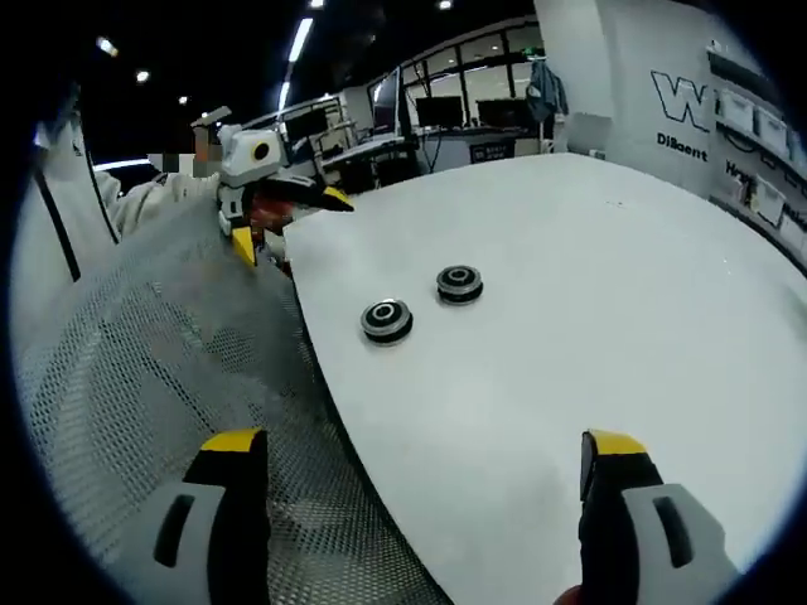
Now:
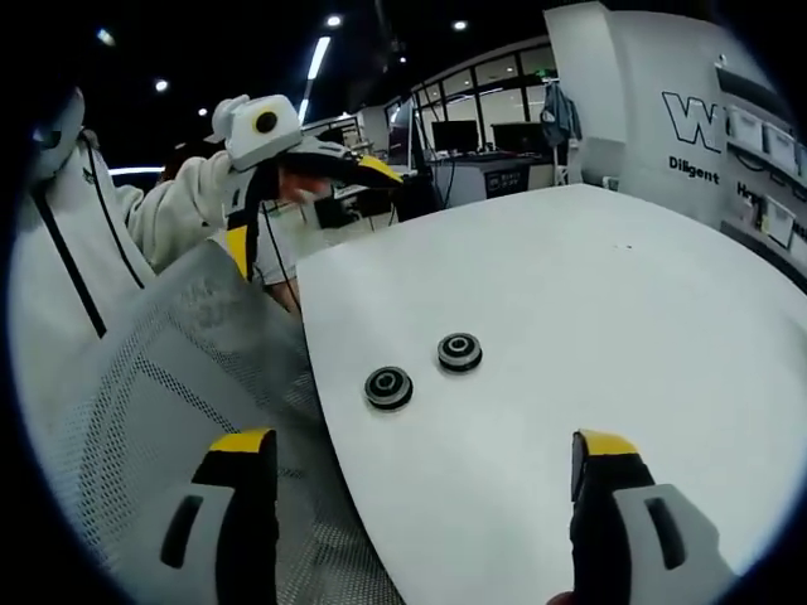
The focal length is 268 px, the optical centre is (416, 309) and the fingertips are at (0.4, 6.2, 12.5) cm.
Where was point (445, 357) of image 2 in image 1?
[445, 286]
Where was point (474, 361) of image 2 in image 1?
[475, 291]
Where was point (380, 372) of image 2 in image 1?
[376, 304]
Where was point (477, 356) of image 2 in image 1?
[477, 286]
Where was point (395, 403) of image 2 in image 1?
[393, 334]
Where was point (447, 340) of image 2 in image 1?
[446, 272]
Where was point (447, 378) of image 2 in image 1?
[446, 309]
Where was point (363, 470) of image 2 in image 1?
[361, 409]
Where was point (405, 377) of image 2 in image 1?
[403, 307]
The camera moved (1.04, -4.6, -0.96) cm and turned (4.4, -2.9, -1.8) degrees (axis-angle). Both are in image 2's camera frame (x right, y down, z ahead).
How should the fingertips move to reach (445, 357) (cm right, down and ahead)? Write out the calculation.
Match in image 1: (445, 286)
Lens distortion: small
Without the rotation = (445, 286) rotated by (-4.4, 2.9, 1.8) degrees = (459, 308)
Shift in y = 308 − 357 = -49 px
Pixels from centre = 308 − 309 = -1 px
Depth = (focal length × move down − pixels from centre × move ahead) ÷ shift = (268 × (-4.6) − (-1) × (-0.96)) ÷ (-49) = (-1232.8 − 0.96) ÷ (-49) = -1233.76 ÷ (-49) = 25.2 cm
Right of the camera = (x − centre x) × depth ÷ focal length = (445 − 416) × 25.2 ÷ 268 = 2.7 cm
Down from the camera = (y − centre y) × depth ÷ focal length = (357 − 309) × 25.2 ÷ 268 = 4.5 cm
From the fingertips = (right, down, depth) − fingertips = (2.7, 4.5, 25.2) − (0.4, 6.2, 12.5) = (2.3, -1.7, 12.7) cm
Between the fingers? no
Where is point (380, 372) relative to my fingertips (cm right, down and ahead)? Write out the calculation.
Match in image 1: (376, 304)
Lens distortion: small
Without the rotation = (376, 304) rotated by (-4.4, 2.9, 1.8) degrees = (390, 324)
Shift in y = 324 − 372 = -48 px
Pixels from centre = 324 − 309 = 15 px
Depth = (focal length × move down − pixels from centre × move ahead) ÷ shift = (268 × (-4.6) − 15 × (-0.96)) ÷ (-48) = (-1232.8 − (-14.4)) ÷ (-48) = -1218.4 ÷ (-48) = 25.4 cm
Right of the camera ≈ -3.5 cm
Down from the camera ≈ 6.1 cm
From the fingertips = (right, down, depth) − fingertips = (-3.5, 6.1, 25.4) − (0.4, 6.2, 12.5) = (-3.9, -0.1, 12.9) cm
Between the fingers? no
